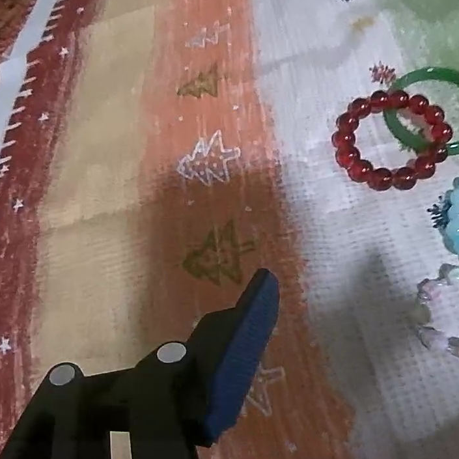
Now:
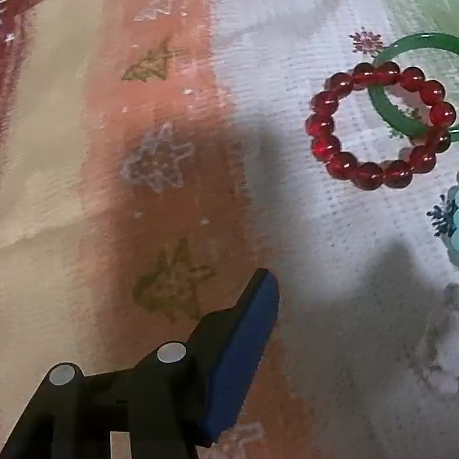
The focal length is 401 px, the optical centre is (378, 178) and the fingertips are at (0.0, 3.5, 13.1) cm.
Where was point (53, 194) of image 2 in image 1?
[111, 184]
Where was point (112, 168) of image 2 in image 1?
[168, 165]
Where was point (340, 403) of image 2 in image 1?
[349, 353]
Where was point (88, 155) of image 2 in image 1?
[145, 154]
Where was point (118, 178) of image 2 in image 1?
[173, 173]
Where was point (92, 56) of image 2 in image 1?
[147, 73]
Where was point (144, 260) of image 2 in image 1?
[194, 237]
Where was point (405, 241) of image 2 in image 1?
[409, 230]
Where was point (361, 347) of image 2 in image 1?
[368, 310]
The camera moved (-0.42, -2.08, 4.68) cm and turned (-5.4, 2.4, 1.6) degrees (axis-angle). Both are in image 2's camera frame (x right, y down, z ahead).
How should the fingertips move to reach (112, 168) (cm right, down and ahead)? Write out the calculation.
Match in image 1: (168, 165)
Lens distortion: large, but it mostly cancels out here
Corrected for the turn = (168, 165) rotated by (5.4, -2.4, -1.6) degrees = (144, 132)
Parallax in y = 132 - 168 = -36 px
Pixels from centre = 132 - 178 = -46 px
Depth = (focal length × move down - pixels from centre × move ahead) / parallax = (401 × (-2.08) - (-46) × 4.68) / (-36) = (-834.08 - (-215.28)) / (-36) = -618.8 / (-36) = 17.2 cm
Right of the camera ≈ -13.6 cm
Down from the camera ≈ -0.5 cm
From the fingertips = (right, down, depth) - fingertips = (-13.6, -0.5, 17.2) - (0.0, 3.5, 13.1) = (-13.6, -4.0, 4.1) cm
Between the fingers? no
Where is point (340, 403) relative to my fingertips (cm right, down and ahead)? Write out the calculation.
Match in image 1: (349, 353)
Lens distortion: too large to triangulate
Depth by eye ≈ 14.0 cm
Right of the camera ≈ -1.5 cm
Down from the camera ≈ 8.9 cm
From the fingertips = (right, down, depth) - fingertips = (-1.5, 8.9, 14.0) - (0.0, 3.5, 13.1) = (-1.5, 5.4, 0.9) cm
Between the fingers? no
